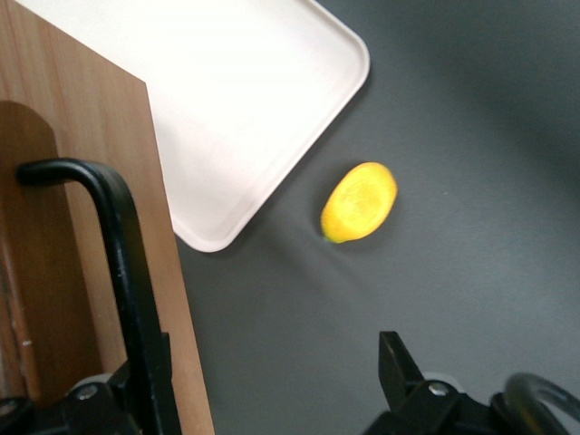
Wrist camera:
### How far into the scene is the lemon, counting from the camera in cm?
Approx. 32.0 centimeters

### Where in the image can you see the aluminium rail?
There isn't an aluminium rail in this view.

